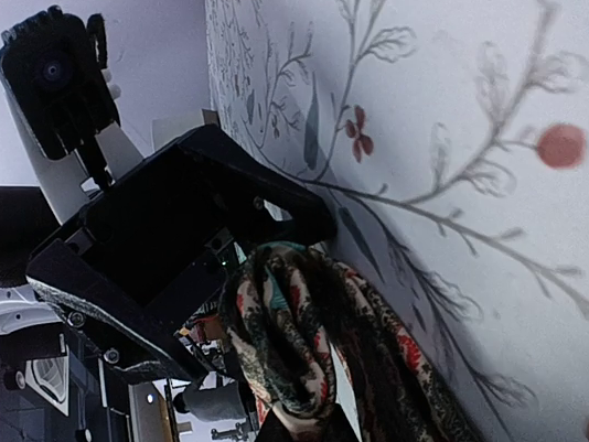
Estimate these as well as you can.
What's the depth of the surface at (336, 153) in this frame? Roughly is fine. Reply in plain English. The surface at (336, 153) appears at a camera distance of 4 inches.
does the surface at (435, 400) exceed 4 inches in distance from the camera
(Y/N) N
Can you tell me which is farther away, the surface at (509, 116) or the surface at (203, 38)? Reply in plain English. Out of the surface at (509, 116) and the surface at (203, 38), the one further from the camera is the surface at (203, 38).
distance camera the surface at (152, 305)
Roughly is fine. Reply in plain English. The camera sees the surface at (152, 305) at a depth of 6 inches.
